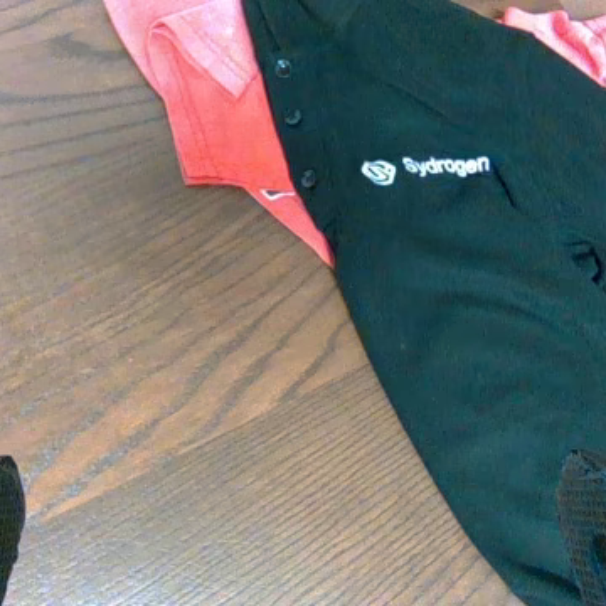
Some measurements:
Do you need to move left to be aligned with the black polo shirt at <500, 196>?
no
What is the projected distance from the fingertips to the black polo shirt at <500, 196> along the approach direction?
0.281 m
